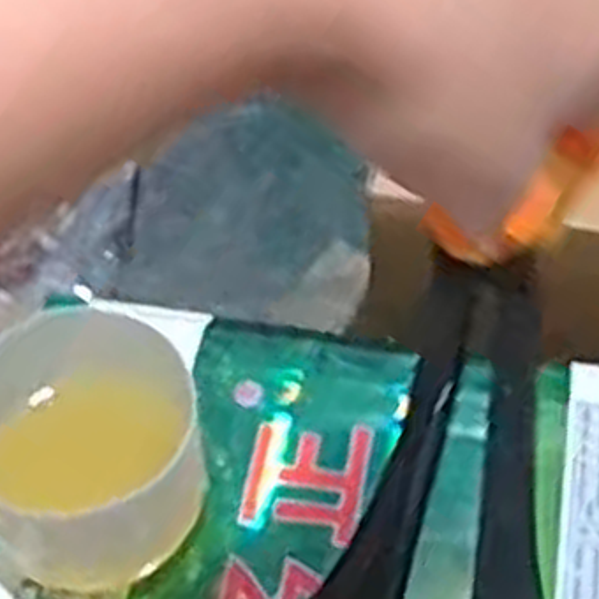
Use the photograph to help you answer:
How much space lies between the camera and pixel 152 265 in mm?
953

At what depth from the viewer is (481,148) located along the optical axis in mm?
271

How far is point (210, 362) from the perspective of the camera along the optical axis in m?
0.625

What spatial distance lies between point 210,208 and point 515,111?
2.386 feet

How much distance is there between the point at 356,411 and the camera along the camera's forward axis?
0.595 metres

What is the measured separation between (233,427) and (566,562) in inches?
6.31

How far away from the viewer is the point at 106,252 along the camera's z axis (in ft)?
2.875

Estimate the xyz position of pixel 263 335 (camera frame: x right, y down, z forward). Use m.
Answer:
(-0.017, 0.017, 0.646)

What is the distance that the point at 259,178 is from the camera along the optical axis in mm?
1012

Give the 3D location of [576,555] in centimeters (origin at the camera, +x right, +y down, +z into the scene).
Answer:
(11.9, 11.0, 56.0)

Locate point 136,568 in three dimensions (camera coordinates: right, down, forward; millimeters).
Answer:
(-66, 110, 558)

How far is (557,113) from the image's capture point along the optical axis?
283 mm

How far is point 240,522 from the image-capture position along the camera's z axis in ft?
1.889

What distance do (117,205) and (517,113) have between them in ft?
2.162

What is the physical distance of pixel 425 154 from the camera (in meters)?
0.264
